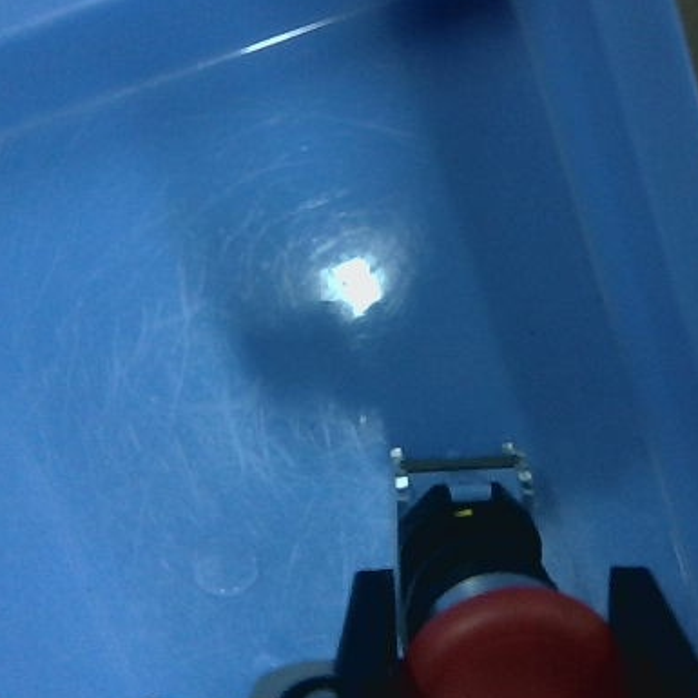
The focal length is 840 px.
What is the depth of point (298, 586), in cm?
20.6
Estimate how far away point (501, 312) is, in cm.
19.1
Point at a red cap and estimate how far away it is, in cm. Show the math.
Position in the image: (515, 668)
Opposite edges: (407, 668), (620, 668)
Size in the image = 620 - 407 = 213 px
True size ≈ 3.0 cm
Depth = focal length · true size / size in the image = 840 · 3.0 / 213 = 11.8 cm
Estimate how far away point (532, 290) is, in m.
0.19
